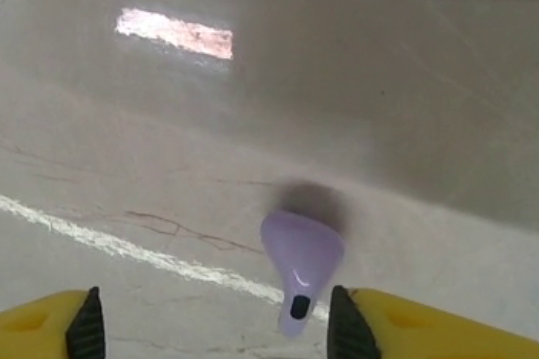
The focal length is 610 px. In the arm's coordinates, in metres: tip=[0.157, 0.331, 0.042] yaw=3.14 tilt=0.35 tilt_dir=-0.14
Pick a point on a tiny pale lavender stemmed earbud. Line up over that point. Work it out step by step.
Tiny pale lavender stemmed earbud: pixel (306, 250)
Going straight down, the gripper lands at: (268, 207)
Error right in the picture ≈ 0.009 m
Error up in the picture ≈ -0.006 m
Picture right, in the arm's axes = (cos(yaw), sin(yaw)) = (cos(3.14), sin(3.14)) = (-1.000, 0.002)
Picture up, in the arm's axes = (-sin(yaw), cos(yaw)) = (-0.002, -1.000)
Move = error right × picture right + error up × picture up = 0.009 × (-1.000, 0.002) + (-0.006) × (-0.002, -1.000) = (-0.009, 0.006) m
New position = tip + move = (0.157, 0.331) + (-0.009, 0.006) = (0.148, 0.337) m
Length of the move = √((-0.009)² + 0.006²) = 0.011 m
Lined up before moving (within 0.02 m)? 0.011 < 0.02, so yes
